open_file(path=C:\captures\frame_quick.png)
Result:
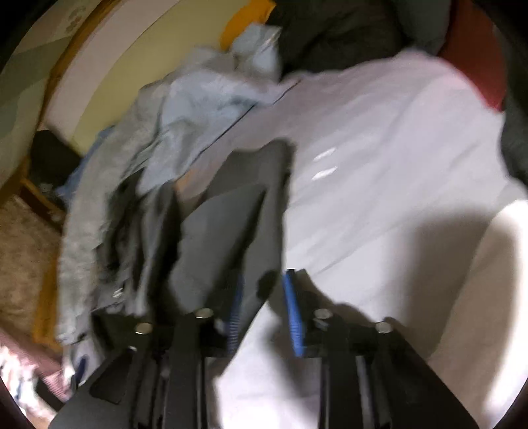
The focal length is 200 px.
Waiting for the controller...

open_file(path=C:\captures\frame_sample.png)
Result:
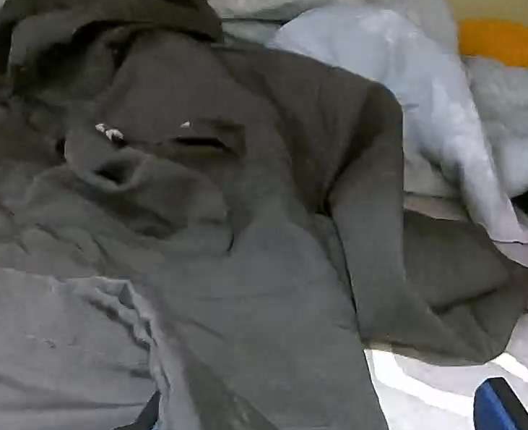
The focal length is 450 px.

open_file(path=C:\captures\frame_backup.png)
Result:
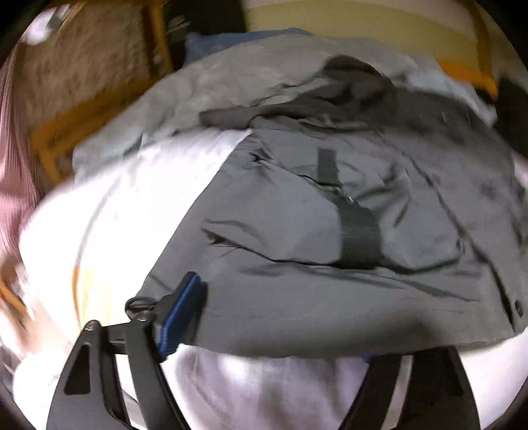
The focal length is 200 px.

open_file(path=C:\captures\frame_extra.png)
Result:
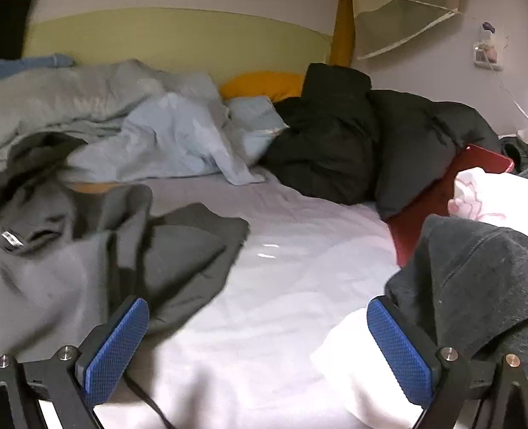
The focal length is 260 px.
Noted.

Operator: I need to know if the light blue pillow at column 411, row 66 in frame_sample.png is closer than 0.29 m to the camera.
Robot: no
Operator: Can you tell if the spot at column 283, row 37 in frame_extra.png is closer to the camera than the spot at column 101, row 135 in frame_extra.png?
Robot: no
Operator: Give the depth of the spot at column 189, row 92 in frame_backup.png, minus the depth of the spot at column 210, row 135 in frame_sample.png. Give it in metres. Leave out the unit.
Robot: 0.233
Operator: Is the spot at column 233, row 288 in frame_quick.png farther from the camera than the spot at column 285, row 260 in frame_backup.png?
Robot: no
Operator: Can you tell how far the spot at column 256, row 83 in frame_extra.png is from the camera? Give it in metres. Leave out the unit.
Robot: 0.887
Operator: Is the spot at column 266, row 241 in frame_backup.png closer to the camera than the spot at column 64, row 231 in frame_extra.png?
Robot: yes
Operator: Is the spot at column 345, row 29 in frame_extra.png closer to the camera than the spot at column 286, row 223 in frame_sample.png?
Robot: no
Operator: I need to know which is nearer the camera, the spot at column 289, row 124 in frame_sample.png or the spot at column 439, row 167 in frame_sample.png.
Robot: spot at column 289, row 124 in frame_sample.png
